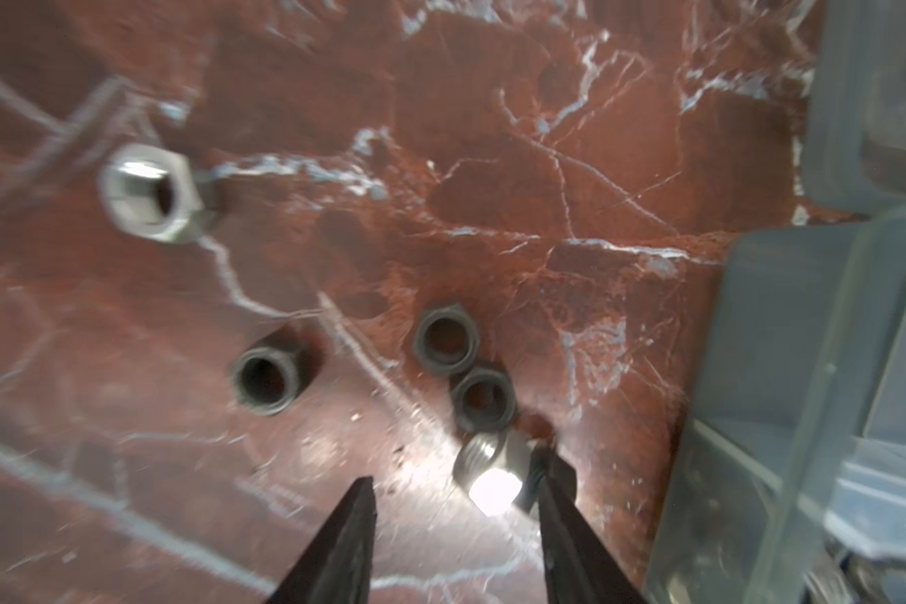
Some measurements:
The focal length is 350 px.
Compared with the black nut near <448, 334>, does the bigger silver nut near <158, 202> have more room between it and the photo's top edge?
=> no
Counting pixel columns from the left edge, does the bigger silver nut near <158, 202> sit in a higher-numbered column than the black nut near <448, 334>?
=> no
Would a hand coming straight in from the right edge of the frame pass the black nut near <448, 334>'s horizontal position before reaching the bigger silver nut near <158, 202>'s?
=> yes
